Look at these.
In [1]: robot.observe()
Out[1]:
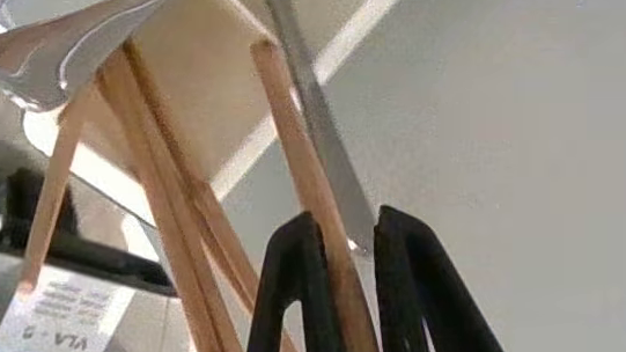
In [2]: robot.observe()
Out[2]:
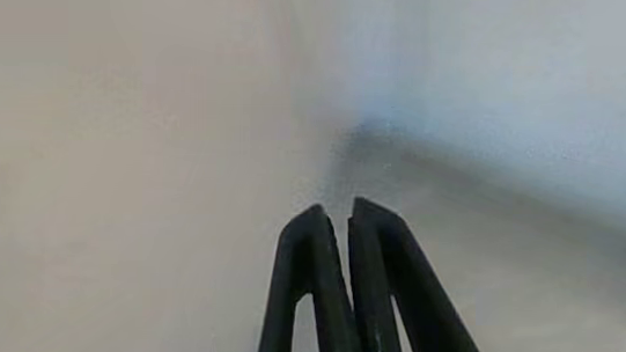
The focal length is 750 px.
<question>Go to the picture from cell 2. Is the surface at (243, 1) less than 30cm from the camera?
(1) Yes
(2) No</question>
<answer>2</answer>
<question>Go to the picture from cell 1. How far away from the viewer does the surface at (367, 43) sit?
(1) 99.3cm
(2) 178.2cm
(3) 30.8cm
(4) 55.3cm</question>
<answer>3</answer>
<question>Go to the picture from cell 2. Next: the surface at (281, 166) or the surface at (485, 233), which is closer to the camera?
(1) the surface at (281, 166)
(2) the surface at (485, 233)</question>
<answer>1</answer>
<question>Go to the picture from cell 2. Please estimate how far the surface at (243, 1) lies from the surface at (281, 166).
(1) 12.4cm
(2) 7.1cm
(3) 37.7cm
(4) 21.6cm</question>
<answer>4</answer>
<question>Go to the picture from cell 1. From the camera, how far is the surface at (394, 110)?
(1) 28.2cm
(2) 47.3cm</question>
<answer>1</answer>
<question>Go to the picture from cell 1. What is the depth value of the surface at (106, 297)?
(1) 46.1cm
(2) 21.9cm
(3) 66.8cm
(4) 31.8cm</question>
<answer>3</answer>
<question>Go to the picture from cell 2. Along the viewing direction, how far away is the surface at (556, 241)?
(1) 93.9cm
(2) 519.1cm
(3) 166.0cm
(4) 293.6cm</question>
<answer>1</answer>
